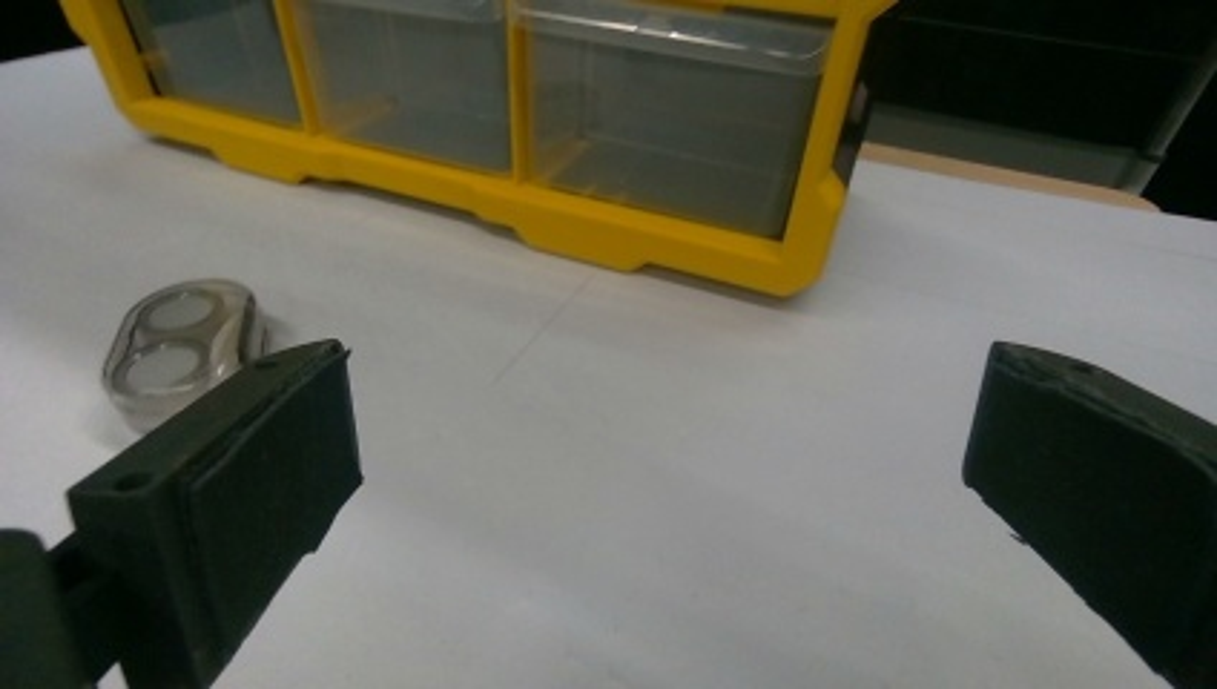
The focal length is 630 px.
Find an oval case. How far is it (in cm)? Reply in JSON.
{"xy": [176, 345], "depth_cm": 19.6}
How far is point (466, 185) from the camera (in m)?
0.283
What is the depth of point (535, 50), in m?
0.244
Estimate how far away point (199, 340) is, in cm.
19.7
